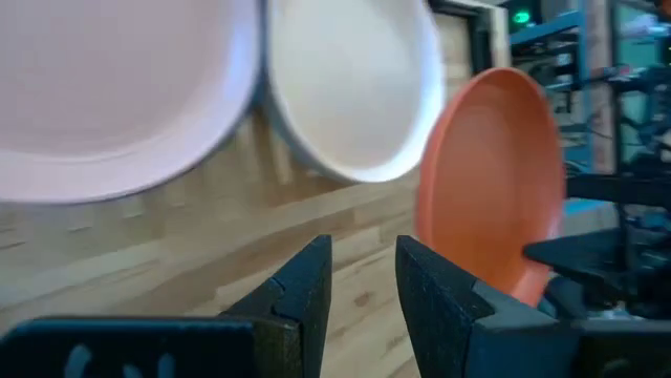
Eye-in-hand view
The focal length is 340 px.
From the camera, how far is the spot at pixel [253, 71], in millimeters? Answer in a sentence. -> Measured from the camera, the spot at pixel [253, 71] is 204 millimeters away.
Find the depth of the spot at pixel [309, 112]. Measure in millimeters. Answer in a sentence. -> Seen from the camera, the spot at pixel [309, 112] lies at a depth of 248 millimeters.
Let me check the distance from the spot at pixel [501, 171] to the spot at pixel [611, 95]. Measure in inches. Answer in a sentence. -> A straight line from the spot at pixel [501, 171] to the spot at pixel [611, 95] would be 64.0 inches long.
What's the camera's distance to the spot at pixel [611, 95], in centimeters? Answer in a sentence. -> Looking through the camera, the spot at pixel [611, 95] is about 145.2 centimeters away.
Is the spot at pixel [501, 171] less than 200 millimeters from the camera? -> no
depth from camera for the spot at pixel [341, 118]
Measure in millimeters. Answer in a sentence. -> Seen from the camera, the spot at pixel [341, 118] lies at a depth of 271 millimeters.
